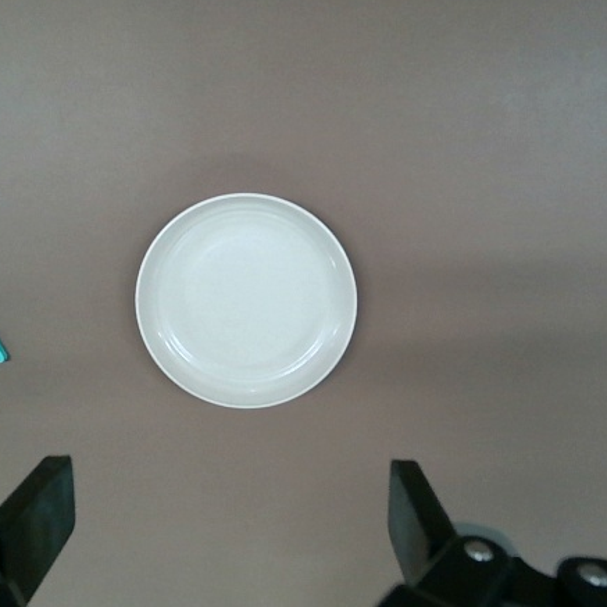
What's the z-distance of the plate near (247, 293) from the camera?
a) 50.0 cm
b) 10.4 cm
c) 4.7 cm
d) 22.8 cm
a
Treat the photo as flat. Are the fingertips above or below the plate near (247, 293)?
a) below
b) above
a
